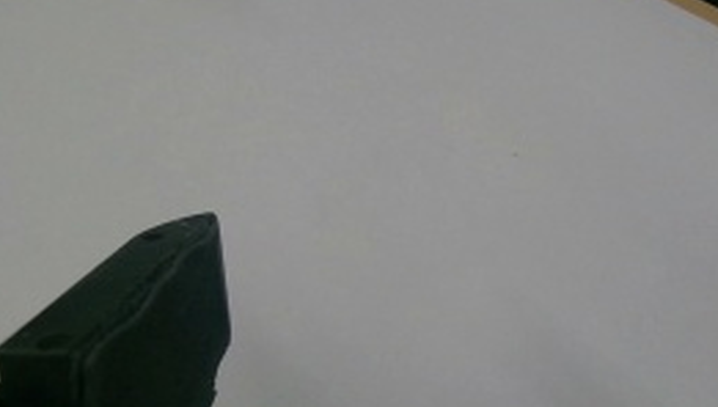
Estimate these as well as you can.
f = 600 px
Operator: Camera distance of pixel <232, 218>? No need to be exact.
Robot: about 0.19 m
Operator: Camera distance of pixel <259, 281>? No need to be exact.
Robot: about 0.18 m
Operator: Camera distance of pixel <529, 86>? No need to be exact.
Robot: about 0.27 m
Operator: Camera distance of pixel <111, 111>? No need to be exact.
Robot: about 0.22 m
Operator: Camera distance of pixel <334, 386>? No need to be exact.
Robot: about 0.15 m
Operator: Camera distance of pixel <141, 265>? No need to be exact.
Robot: about 0.08 m
